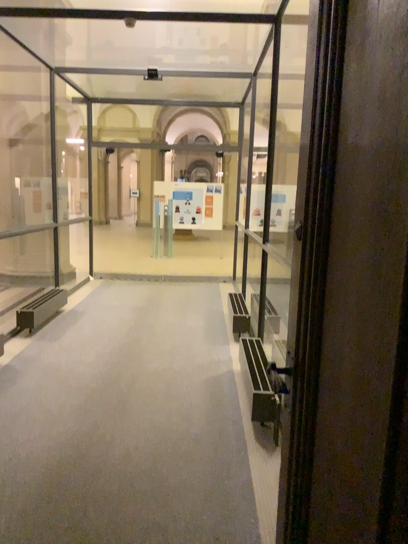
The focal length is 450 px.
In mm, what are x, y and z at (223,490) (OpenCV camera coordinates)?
(110, 1235, 2479)

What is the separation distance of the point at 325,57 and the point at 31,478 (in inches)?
101

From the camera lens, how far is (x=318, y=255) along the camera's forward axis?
118 centimetres

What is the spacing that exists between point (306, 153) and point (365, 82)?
1.29ft

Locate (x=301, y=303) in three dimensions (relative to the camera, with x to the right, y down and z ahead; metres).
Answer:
(0.29, 0.11, 1.34)

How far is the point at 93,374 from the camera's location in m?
3.99

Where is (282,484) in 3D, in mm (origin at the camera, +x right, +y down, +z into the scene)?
(273, 749, 1548)

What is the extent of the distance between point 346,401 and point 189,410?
257 cm

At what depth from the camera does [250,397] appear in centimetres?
328

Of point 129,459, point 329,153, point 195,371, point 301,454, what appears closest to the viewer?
point 329,153

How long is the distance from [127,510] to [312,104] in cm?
211

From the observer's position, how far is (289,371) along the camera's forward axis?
1457 mm

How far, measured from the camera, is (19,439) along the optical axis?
9.57 ft

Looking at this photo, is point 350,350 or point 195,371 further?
point 195,371

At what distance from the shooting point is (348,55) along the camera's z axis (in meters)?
1.04

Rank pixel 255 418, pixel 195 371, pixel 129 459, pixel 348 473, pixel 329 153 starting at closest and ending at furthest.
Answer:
pixel 348 473 < pixel 329 153 < pixel 129 459 < pixel 255 418 < pixel 195 371

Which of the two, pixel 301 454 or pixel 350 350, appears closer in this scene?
pixel 350 350

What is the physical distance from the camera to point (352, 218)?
1.00m

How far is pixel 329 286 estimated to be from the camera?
3.70 feet

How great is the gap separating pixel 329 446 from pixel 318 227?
21.6 inches

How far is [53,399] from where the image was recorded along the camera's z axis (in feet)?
11.4

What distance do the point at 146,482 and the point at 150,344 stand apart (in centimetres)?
228

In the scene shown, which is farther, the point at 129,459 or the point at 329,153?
the point at 129,459
